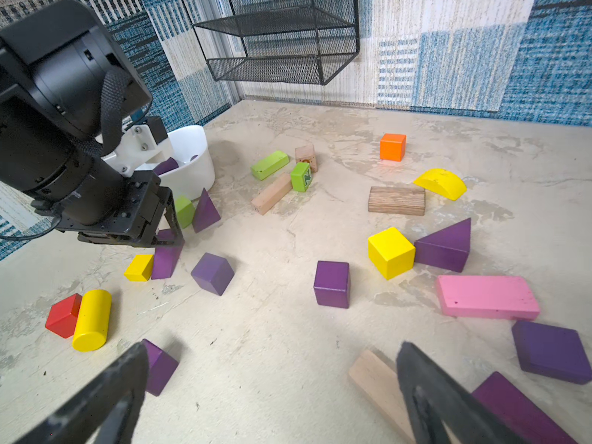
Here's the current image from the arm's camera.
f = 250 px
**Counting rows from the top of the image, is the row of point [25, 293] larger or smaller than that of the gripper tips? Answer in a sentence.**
The row number is smaller for point [25, 293].

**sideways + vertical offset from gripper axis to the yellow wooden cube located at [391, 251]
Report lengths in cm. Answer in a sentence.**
It's 10.7 cm to the right and 4.2 cm down.

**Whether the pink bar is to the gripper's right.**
yep

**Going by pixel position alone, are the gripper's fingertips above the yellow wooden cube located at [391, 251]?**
Nope.

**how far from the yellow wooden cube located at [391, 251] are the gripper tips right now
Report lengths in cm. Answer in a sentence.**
The gap is 17.7 cm.

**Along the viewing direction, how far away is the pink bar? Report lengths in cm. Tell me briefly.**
20.3 cm.

